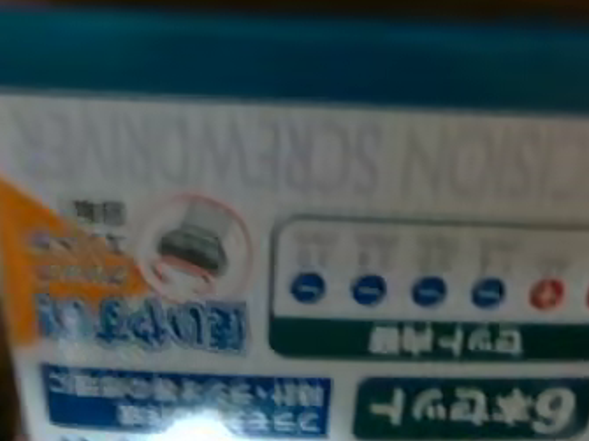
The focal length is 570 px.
[request] From the camera, how far is the box seen at (326, 229)? Tell me briefly.
[reply] 2.2 inches or so.
[request] How far off is point (421, 401) from whoever took this picture? Tell me briefly.
[reply] Depth: 2.5 inches.
[request] what depth is point (392, 34) at
Tell me briefly.
[reply] I'd say 2.1 inches.
[request] Find the depth of point (211, 431). Tell me briefly.
[reply] Around 2.6 inches.
[request] Along the viewing direction, how far away is point (213, 373)? Tell me briefly.
[reply] Point (213, 373) sits about 2.4 inches away.
[request] How much is the distance from point (421, 401) to the box seen at (326, 229)? Tell me briefly.
[reply] About 0.9 inches, straight-line.
[request] Estimate the real-world distance between point (305, 101) and point (435, 413). Tell me briefly.
[reply] The distance is about 1.5 inches.
[request] What is the true 3D distance from point (211, 431) to point (392, 34)? Tell me briefly.
[reply] Roughly 1.8 inches.
